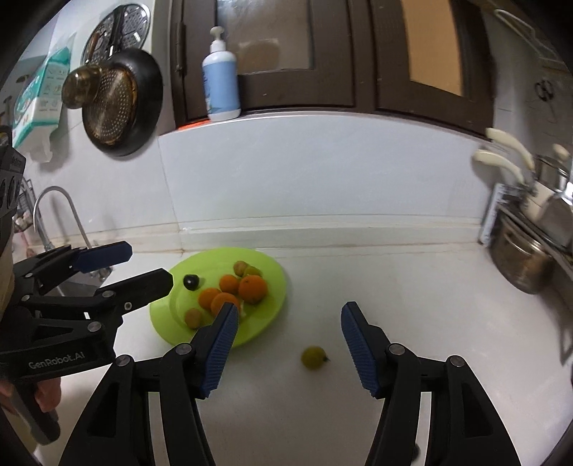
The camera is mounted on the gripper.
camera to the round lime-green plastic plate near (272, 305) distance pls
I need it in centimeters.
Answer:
29.2 cm
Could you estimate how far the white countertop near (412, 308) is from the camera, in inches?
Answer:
11.2 in
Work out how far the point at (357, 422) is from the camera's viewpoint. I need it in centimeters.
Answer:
16.6 cm
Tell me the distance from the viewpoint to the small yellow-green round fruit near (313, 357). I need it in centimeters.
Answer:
21.8 cm
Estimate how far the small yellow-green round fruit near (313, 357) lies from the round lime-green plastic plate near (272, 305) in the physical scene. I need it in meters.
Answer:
0.098 m
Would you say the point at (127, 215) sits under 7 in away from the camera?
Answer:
No
